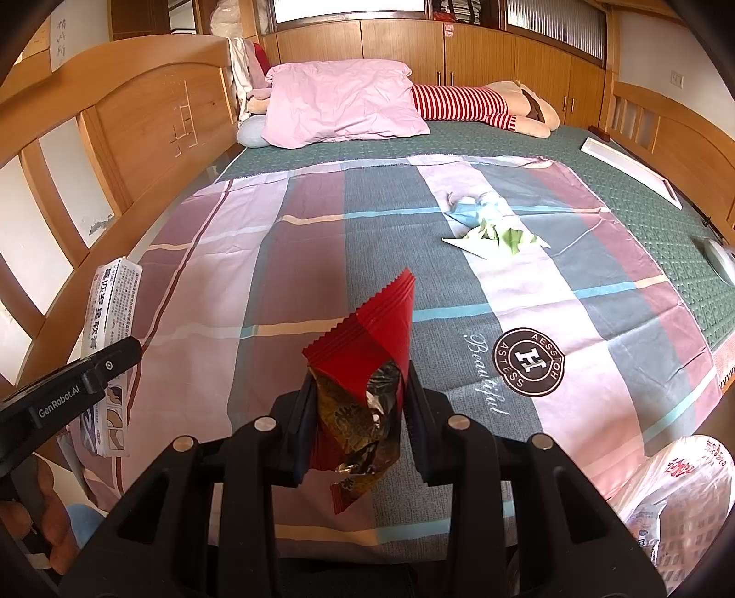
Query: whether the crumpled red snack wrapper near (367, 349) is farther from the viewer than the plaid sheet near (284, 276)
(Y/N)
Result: N.
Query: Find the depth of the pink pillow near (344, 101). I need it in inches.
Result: 27.4 inches.
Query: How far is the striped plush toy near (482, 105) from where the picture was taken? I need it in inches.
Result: 32.1 inches.
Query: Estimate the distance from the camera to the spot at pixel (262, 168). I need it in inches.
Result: 25.4 inches.
